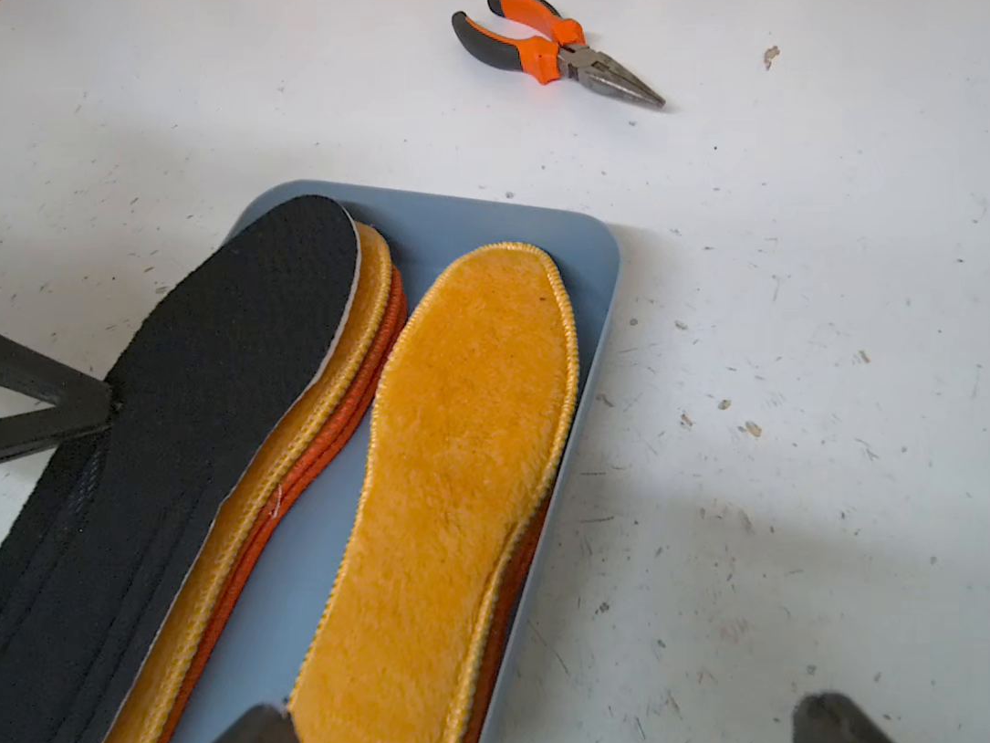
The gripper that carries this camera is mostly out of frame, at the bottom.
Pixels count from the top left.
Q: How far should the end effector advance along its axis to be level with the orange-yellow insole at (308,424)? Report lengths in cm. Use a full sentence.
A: Moving straight along its axis, the tool tip reaches the level of the orange-yellow insole at (308,424) after 14.9 cm.
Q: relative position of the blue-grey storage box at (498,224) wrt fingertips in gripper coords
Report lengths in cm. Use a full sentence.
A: The arm brings its fingertips to the blue-grey storage box at (498,224) by translating the gripper 1.8 cm to the left, 2.7 cm up and 21.7 cm forward.
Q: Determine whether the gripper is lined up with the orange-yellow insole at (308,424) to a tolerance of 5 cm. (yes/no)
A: no
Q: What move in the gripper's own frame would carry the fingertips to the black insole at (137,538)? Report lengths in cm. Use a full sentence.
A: In the end effector's own frame, reaching the black insole at (137,538) takes a move of 14.7 cm to the left, 5.7 cm down and 11.4 cm forward.
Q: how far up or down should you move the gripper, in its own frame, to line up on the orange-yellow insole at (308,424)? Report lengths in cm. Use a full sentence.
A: The TCP, moving up or down in gripper coordinates to center on the orange-yellow insole at (308,424), needs to go 3.2 cm down.
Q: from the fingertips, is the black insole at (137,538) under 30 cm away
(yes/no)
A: yes
